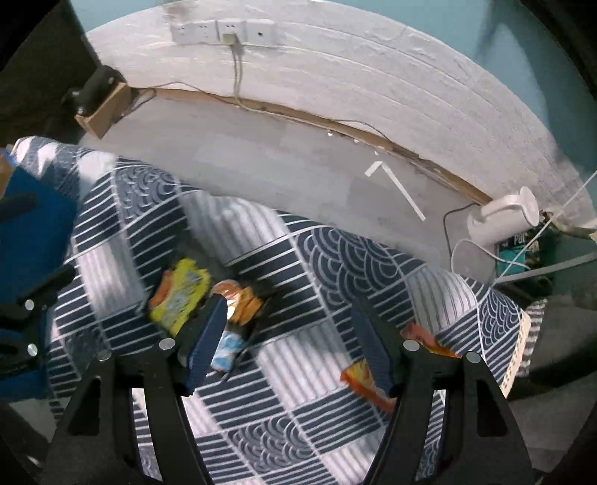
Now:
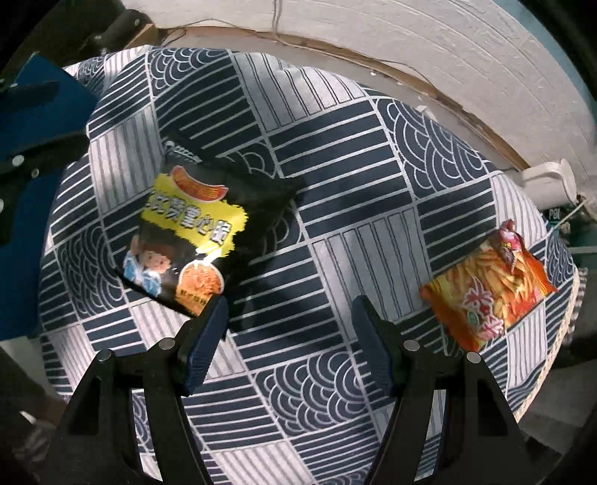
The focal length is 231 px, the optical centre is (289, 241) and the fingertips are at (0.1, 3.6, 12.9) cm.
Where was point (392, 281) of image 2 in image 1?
[318, 369]
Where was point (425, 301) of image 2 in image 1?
[344, 382]
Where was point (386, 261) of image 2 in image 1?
[310, 357]
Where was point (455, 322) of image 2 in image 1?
[371, 396]
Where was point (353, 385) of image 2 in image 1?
[299, 438]
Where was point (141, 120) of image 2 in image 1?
[117, 245]
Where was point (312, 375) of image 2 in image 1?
[268, 431]
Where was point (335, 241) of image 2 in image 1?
[270, 346]
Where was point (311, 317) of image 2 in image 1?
[261, 395]
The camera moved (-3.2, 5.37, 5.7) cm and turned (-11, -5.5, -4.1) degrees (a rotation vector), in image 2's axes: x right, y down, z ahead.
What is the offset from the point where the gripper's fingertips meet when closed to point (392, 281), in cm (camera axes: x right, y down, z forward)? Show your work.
Match in image 1: (318, 369)
Lens distortion: too large to triangulate
Depth by eye ≈ 14.0 cm
Right of the camera ≈ 6.8 cm
Down from the camera ≈ 2.6 cm
From the fingertips = (right, down, depth) − fingertips = (6.8, 2.6, 14.0) − (0.1, 3.6, 12.9) = (6.7, -1.0, 1.1) cm
Would the fingertips close on that exact spot? no
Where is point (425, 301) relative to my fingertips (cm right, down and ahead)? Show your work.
Match in image 1: (344, 382)
Lens distortion: too large to triangulate
Depth by eye ≈ 13.9 cm
Right of the camera ≈ 9.6 cm
Down from the camera ≈ 4.2 cm
From the fingertips = (right, down, depth) − fingertips = (9.6, 4.2, 13.9) − (0.1, 3.6, 12.9) = (9.5, 0.6, 1.0) cm
Would the fingertips close on that exact spot? no
